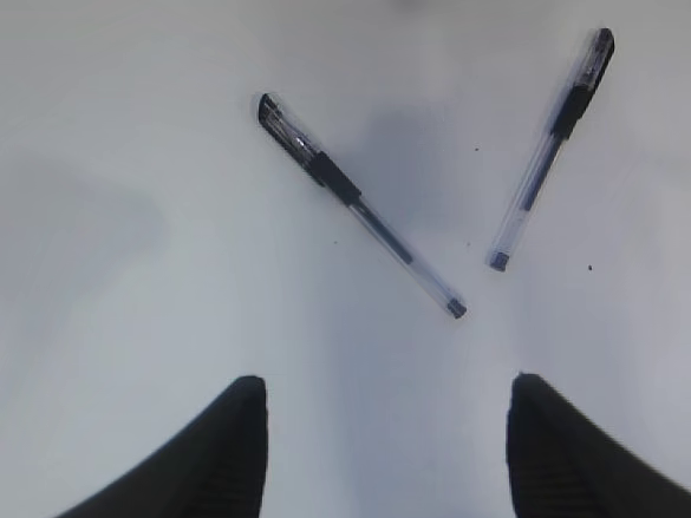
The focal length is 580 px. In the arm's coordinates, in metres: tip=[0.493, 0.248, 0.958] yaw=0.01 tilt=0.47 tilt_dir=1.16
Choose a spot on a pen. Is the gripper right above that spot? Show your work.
Pen: pixel (575, 103)
Spot straight below the gripper: (310, 345)
Error right in the picture ≈ 0.142 m
Error up in the picture ≈ 0.134 m
Picture right, in the arm's axes = (cos(yaw), sin(yaw)) = (cos(0.01), sin(0.01)) = (1.000, 0.010)
Picture up, in the arm's axes = (-sin(yaw), cos(yaw)) = (-0.010, 1.000)
Move = error right × picture right + error up × picture up = 0.142 × (1.000, 0.010) + 0.134 × (-0.010, 1.000) = (0.141, 0.135) m
Goal = tip + move = (0.493, 0.248) + (0.141, 0.135) = (0.634, 0.383) m
Length of the move = √(0.141² + 0.135²) = 0.195 m
Lined up (within 0.02 m)? 0.195 ≥ 0.02, so no
